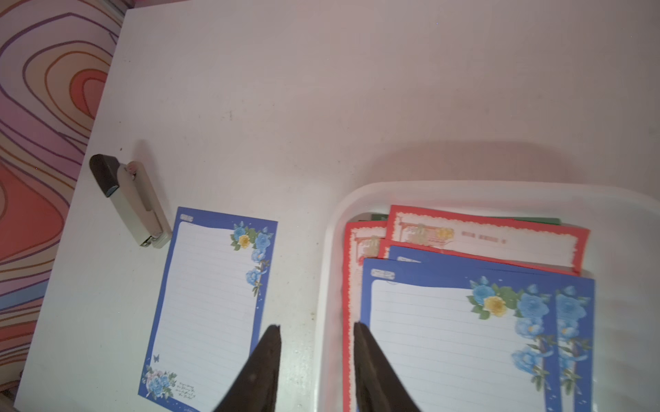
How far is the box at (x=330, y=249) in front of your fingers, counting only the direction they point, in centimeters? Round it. Approximately 14 cm
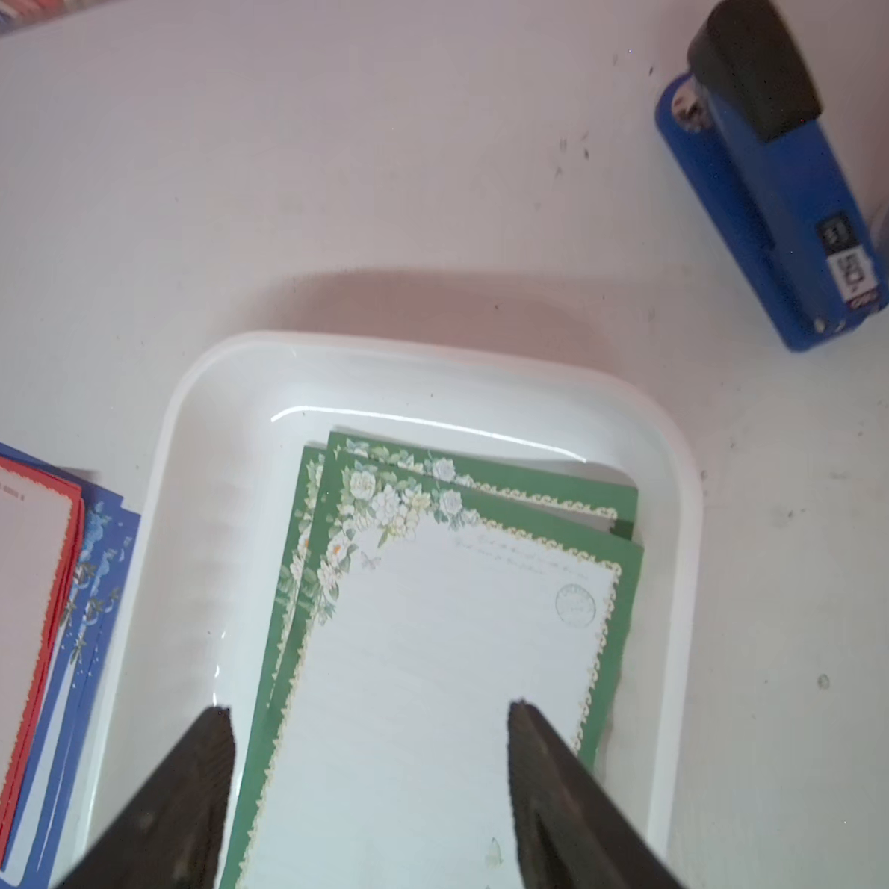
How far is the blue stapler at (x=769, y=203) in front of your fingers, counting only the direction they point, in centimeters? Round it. Approximately 20 cm
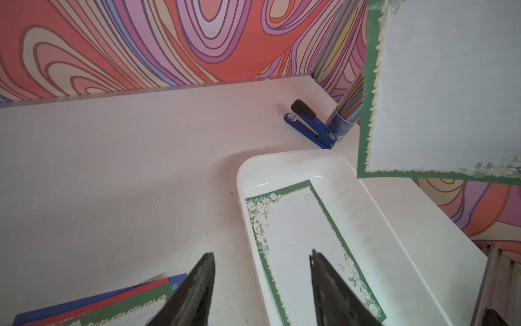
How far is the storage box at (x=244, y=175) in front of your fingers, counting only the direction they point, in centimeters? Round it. Approximately 20 cm
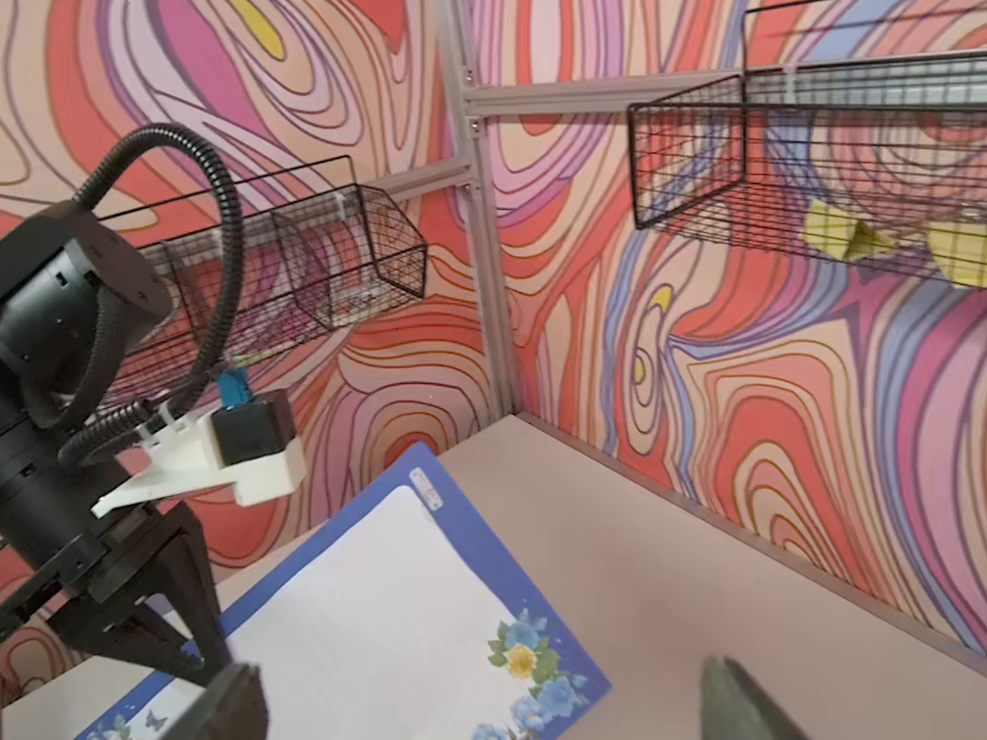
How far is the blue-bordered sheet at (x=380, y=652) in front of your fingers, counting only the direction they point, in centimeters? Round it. Approximately 17 cm
